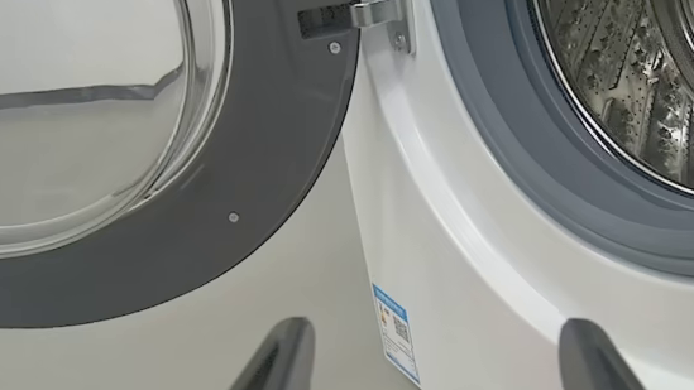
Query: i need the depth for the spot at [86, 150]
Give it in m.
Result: 0.423
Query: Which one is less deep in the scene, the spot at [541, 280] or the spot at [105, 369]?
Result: spot at [541, 280]
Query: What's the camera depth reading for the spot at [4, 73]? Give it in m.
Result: 0.382
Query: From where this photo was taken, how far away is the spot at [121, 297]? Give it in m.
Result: 0.480
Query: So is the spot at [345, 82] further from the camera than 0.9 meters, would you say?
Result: Nope
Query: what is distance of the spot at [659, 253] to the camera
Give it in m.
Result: 0.315
